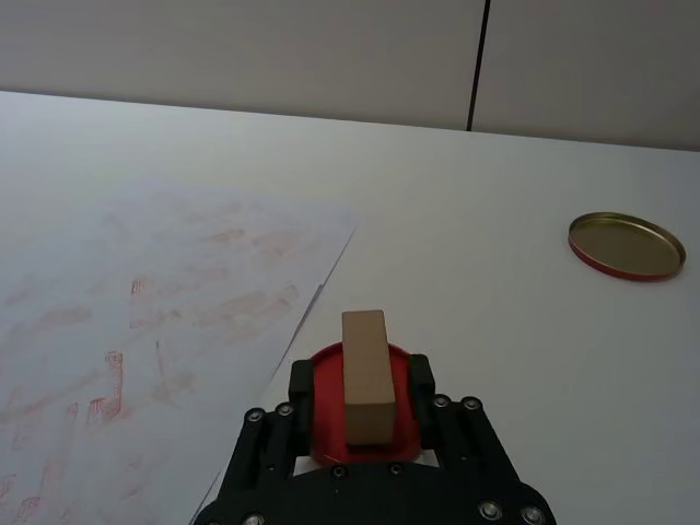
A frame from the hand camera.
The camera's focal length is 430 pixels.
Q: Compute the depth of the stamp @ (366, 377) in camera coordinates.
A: About 16.0 centimetres.
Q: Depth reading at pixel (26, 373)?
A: Maybe 22.0 centimetres.
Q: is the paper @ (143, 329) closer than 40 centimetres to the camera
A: yes
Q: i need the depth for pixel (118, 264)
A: Its depth is about 28.5 centimetres.
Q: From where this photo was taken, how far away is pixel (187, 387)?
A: Roughly 21.3 centimetres.
